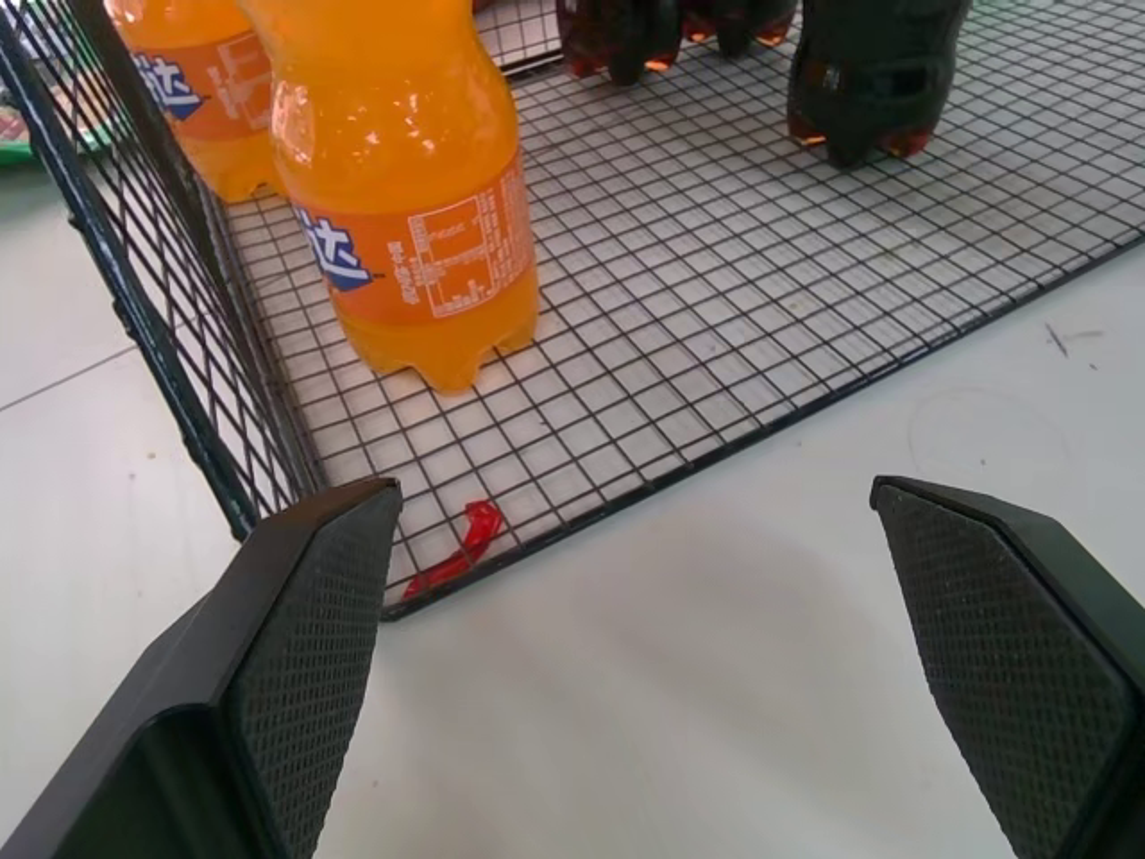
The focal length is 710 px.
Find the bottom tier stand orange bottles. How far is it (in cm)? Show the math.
Location: (403, 199)
Edge pixels: (296, 208), (521, 159)
Size in pixels = sqrt((521 - 296)^2 + (208 - 159)^2) = 230 px
True size: about 5.8 cm
Distance from the camera = focal length * true size / size in pixels = 710 * 5.8 / 230 = 17.9 cm
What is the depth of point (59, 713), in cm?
16.3
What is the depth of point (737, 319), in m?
0.227
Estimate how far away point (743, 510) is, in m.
0.180
